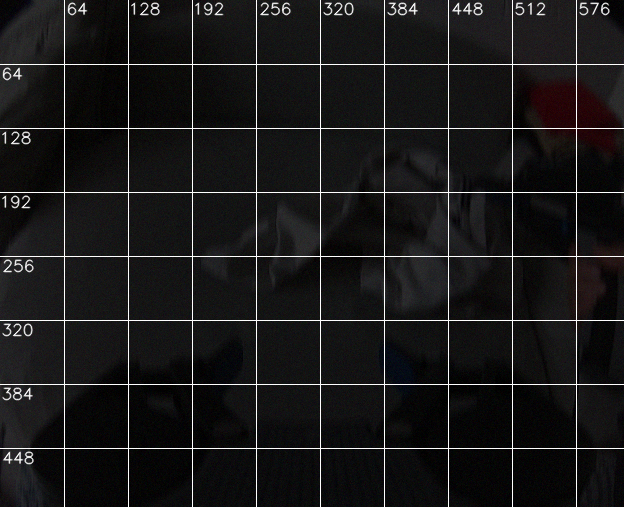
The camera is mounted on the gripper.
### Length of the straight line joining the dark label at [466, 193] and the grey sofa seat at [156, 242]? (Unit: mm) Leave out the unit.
336

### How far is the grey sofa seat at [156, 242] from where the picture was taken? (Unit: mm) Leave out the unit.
290

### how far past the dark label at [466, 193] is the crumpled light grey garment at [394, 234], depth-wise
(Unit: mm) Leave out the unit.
45

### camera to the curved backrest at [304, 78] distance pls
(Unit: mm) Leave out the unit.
432

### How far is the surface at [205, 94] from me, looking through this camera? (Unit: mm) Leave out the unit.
457

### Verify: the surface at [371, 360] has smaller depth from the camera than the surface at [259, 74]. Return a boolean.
True

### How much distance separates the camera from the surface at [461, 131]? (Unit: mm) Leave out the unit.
442

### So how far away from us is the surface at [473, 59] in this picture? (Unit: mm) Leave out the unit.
363

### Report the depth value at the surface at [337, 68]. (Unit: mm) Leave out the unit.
415

